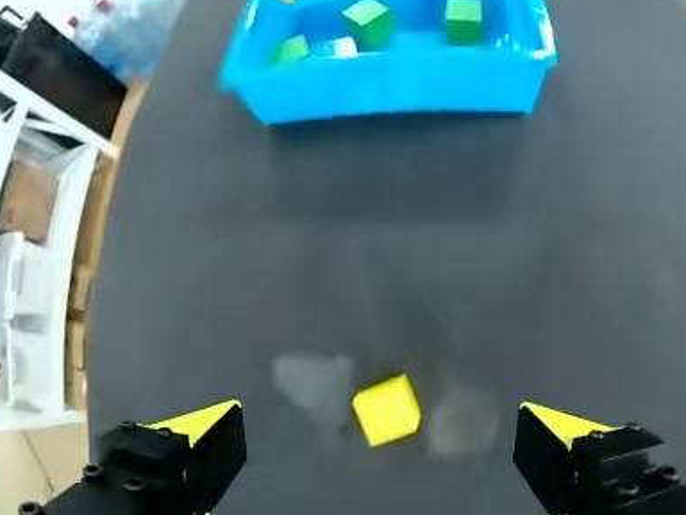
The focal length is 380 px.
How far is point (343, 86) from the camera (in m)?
0.24
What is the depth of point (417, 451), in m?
0.23
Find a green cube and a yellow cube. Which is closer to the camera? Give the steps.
Green cube: at (370, 20), depth ~ 26.1 cm
Yellow cube: at (386, 406), depth ~ 21.0 cm
Comparison: 21.0 < 26.1
Answer: yellow cube
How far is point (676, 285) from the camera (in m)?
0.22
